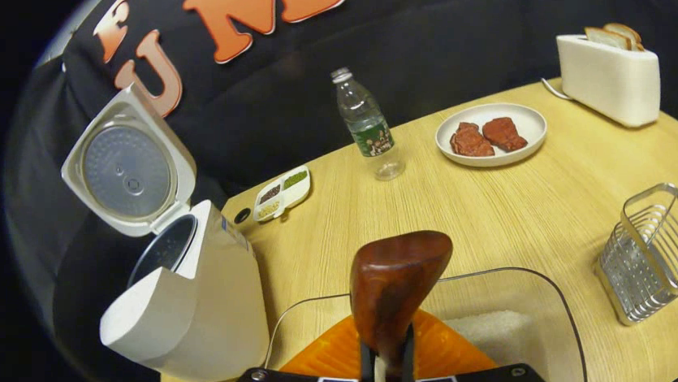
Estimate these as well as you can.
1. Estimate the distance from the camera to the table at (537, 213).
25.1 cm
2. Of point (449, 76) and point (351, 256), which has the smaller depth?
Point (351, 256)
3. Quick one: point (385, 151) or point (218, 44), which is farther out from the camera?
Point (218, 44)
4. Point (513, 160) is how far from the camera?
32.3 cm
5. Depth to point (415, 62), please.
52.5 cm
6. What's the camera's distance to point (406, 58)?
52.1 cm
